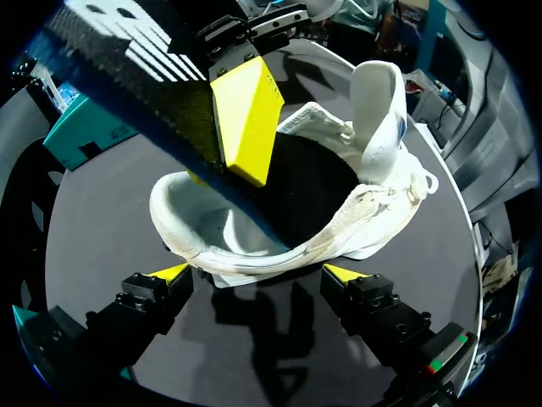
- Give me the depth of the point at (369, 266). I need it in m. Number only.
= 0.167
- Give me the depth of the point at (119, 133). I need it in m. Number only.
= 0.265
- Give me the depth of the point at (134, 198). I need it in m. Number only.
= 0.219
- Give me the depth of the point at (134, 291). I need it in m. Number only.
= 0.058
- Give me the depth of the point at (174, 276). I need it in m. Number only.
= 0.084
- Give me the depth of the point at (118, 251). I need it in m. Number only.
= 0.183
